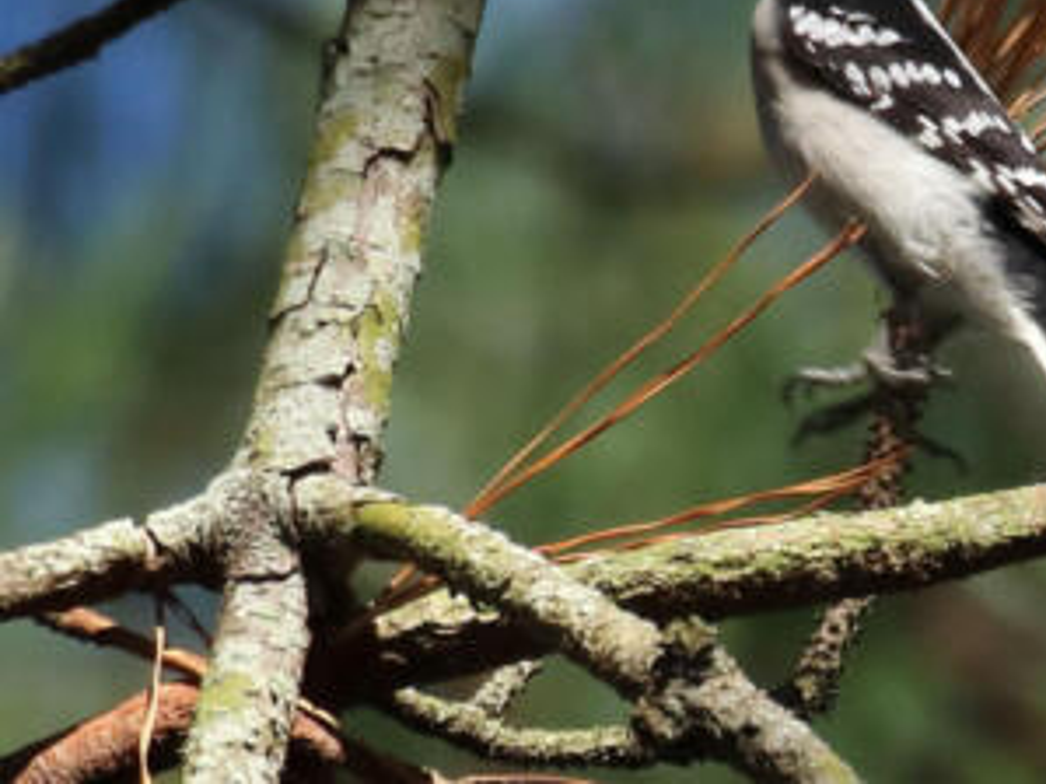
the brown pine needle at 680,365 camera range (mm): 641
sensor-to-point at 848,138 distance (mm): 855
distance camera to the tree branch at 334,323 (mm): 628
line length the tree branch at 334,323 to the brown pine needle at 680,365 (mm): 68
